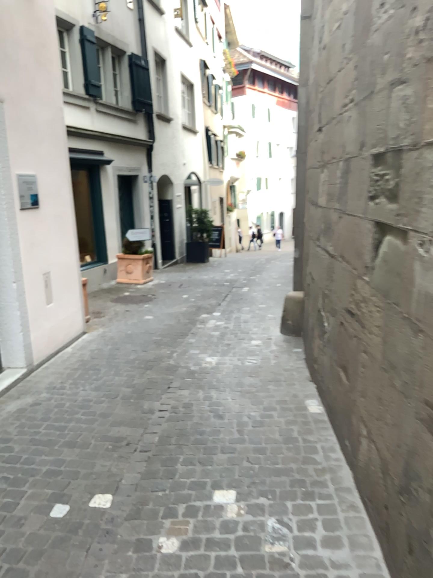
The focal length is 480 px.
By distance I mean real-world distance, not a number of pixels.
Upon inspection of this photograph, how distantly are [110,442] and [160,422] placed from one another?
38 centimetres

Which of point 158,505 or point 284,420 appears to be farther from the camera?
point 284,420

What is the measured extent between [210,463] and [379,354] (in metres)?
1.23

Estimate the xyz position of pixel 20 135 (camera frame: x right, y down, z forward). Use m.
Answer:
(-1.64, -1.23, 4.07)

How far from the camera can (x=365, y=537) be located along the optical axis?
6.88 feet

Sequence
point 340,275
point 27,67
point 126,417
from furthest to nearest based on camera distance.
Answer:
1. point 27,67
2. point 126,417
3. point 340,275

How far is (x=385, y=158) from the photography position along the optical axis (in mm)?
2178

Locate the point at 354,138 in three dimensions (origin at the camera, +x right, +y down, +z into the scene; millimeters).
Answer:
(713, -745, 2496)

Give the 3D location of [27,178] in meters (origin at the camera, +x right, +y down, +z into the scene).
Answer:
(-1.63, -0.90, 4.19)

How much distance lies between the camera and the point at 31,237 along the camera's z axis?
4.29 meters

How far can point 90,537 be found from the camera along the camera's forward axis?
2.21 metres

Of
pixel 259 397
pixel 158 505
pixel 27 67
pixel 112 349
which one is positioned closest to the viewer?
pixel 158 505

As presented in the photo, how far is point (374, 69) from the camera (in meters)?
2.26

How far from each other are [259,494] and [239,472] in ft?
0.83

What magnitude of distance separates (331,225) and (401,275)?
1.38 m

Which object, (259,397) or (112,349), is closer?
(259,397)

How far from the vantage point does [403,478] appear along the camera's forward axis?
1.69m

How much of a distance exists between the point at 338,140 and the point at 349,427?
167cm

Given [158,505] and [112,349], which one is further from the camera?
[112,349]

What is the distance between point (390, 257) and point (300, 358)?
2844mm

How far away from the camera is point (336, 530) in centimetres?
215

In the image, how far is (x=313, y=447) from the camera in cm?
291

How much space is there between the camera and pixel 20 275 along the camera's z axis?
4.10 meters
